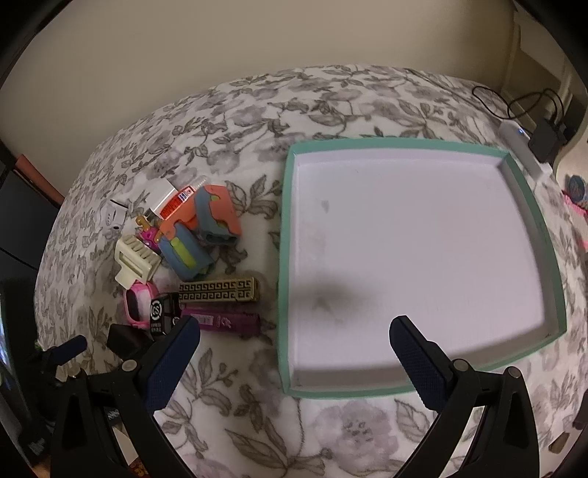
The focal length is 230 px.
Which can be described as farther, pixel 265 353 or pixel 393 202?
pixel 393 202

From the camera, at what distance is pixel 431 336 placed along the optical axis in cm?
14.7

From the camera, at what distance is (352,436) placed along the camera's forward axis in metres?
0.129

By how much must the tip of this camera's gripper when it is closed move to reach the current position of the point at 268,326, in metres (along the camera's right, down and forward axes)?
(-0.022, 0.025, 0.052)

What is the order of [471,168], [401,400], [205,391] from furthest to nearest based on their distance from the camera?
1. [471,168]
2. [205,391]
3. [401,400]

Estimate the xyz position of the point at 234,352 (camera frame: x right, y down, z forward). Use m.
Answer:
(-0.050, 0.086, 0.177)

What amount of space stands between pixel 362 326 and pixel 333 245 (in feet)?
0.241

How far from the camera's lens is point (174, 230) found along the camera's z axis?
216 millimetres

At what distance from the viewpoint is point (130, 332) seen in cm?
17.3

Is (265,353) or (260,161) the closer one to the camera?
(265,353)

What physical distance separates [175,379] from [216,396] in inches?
4.57

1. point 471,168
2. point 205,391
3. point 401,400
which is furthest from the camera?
point 471,168

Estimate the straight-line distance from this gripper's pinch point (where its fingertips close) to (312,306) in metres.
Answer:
0.052

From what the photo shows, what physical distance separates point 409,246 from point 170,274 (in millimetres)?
242

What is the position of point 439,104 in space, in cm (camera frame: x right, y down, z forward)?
(23.9, -24.2, 24.9)

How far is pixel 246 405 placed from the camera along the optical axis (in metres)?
0.155

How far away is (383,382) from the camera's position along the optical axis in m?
0.143

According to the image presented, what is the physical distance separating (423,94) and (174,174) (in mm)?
429

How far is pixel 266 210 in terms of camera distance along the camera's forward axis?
227 mm

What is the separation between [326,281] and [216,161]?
0.720 feet

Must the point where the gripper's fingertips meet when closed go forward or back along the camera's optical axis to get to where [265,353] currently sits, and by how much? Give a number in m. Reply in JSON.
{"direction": "forward", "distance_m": 0.043}

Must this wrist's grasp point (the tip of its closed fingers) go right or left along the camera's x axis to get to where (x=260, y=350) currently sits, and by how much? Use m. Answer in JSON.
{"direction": "left", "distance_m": 0.028}

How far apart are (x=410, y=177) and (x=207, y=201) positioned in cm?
21.1

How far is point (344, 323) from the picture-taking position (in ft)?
0.551

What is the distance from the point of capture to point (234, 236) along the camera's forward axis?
207 millimetres

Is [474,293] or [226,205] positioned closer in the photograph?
[474,293]

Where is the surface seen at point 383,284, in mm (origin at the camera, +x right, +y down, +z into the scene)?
(74, 26, 172)
